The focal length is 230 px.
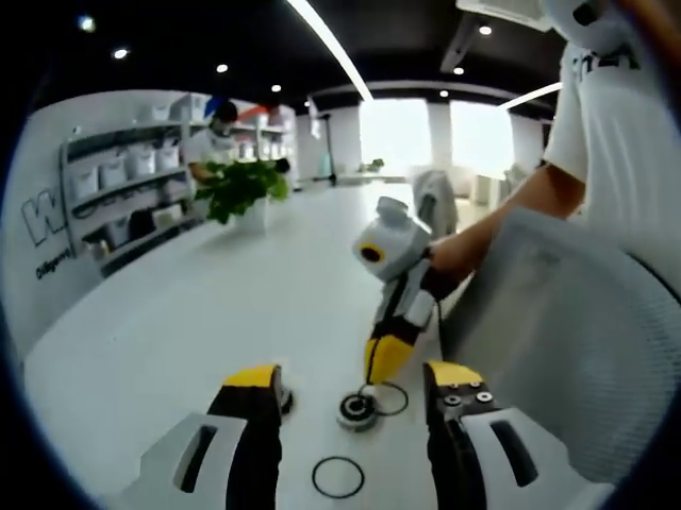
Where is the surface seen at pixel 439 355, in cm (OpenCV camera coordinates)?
(11.2, 11.4, 24.3)

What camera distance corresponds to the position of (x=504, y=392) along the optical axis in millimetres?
148

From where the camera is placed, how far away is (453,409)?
0.063m

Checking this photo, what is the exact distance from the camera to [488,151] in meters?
3.903

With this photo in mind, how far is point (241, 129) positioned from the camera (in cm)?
262.3

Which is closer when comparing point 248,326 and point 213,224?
point 248,326

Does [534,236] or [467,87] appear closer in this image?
[534,236]

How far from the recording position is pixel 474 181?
4.171 meters

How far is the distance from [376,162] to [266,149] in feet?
6.572

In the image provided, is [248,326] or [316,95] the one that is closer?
[248,326]

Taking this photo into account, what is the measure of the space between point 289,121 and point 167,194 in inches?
123.40

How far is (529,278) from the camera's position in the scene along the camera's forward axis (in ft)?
0.577

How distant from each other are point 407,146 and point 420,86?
4.707 feet

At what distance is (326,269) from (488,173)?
5.232m

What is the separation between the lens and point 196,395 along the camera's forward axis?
0.636 feet

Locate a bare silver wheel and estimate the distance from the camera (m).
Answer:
[356,410], 0.173 m

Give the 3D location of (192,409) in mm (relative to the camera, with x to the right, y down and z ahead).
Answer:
(-181, 172, 174)

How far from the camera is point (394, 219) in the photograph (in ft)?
0.766

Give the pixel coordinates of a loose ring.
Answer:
(317, 478)
